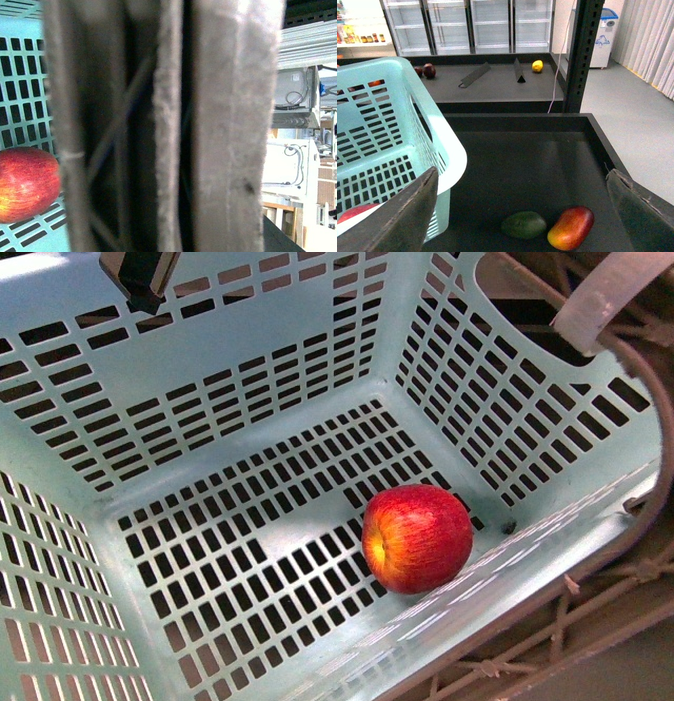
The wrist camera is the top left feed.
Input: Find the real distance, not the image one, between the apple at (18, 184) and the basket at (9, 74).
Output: 127 mm
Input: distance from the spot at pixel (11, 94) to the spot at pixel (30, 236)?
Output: 158 mm
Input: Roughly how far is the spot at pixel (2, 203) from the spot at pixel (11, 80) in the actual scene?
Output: 135 mm
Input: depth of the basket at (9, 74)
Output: 262 mm
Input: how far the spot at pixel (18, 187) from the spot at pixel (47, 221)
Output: 83 mm
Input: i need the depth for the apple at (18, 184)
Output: 211 mm
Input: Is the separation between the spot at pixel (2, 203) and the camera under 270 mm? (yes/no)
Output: yes
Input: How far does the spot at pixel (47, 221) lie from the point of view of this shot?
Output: 273 mm
